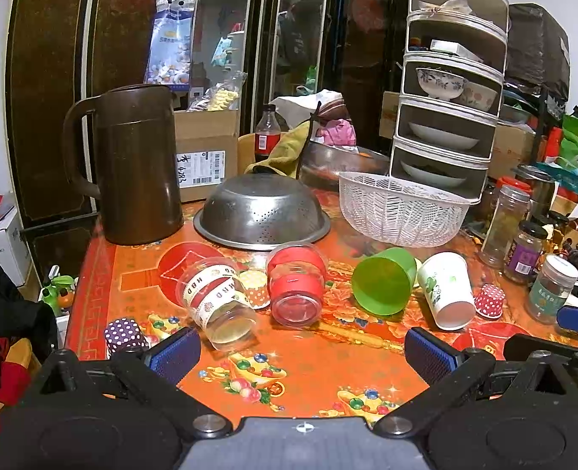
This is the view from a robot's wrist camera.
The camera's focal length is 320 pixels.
Does the spot at pixel (92, 206) lie beyond 200 centimetres of the camera? True or false?
False
In this picture, how far from the camera is the spot at pixel (347, 262)?
47.4 centimetres, roughly.
Out of the spot at pixel (432, 85) and the spot at pixel (118, 287), which is closer in?
The spot at pixel (118, 287) is closer.
How far back from the lens is the spot at pixel (369, 338)?
I'd say 32.7 centimetres.
What's the depth to the spot at pixel (248, 171)?
The camera is 63.5 centimetres from the spot at pixel (248, 171).
depth from camera for the spot at pixel (322, 333)
It's 33.1 centimetres away.
